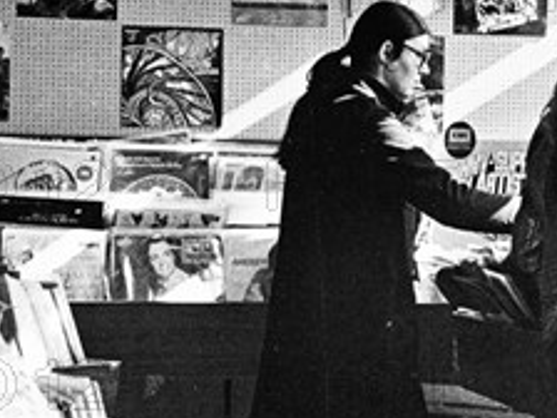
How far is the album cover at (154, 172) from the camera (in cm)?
562.9
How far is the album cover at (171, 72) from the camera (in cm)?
578.5
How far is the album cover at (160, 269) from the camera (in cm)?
557.0
